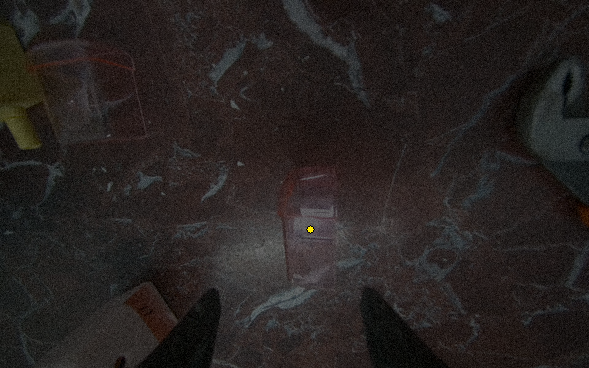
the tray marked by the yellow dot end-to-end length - 10 cm
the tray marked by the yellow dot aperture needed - 4 cm
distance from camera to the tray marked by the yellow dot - 17 cm
